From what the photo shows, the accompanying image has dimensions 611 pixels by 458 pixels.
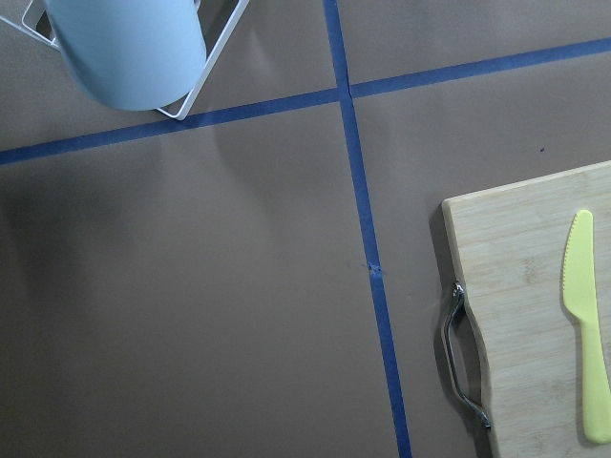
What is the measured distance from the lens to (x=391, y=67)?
32.3cm

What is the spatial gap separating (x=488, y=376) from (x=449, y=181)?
14.6cm

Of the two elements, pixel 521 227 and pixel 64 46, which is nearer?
pixel 64 46

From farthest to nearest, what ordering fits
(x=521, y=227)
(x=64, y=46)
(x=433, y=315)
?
(x=433, y=315)
(x=521, y=227)
(x=64, y=46)

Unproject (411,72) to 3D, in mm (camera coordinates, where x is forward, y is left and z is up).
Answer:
(323, -77, 116)

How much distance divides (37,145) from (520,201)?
35.6 cm

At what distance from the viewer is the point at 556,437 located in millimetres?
327

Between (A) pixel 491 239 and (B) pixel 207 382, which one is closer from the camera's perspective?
(A) pixel 491 239

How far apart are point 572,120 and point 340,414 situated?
0.280 meters

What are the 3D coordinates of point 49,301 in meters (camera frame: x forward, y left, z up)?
(0.340, 0.197, -0.054)

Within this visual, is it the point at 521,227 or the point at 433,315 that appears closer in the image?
the point at 521,227

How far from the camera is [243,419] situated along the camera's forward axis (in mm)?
345

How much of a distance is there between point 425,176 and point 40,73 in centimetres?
29.5

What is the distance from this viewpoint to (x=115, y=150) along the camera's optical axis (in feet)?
1.087

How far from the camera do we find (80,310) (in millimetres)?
341

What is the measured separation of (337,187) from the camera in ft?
1.084

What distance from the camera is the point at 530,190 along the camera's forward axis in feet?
1.026

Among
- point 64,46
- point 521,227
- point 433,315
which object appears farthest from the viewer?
point 433,315

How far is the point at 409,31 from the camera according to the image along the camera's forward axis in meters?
0.321

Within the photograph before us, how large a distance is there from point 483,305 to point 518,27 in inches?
7.97

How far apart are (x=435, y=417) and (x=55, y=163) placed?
348mm

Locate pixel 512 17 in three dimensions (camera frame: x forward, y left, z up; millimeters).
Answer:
(318, -148, 154)

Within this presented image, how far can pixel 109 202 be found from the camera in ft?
1.096
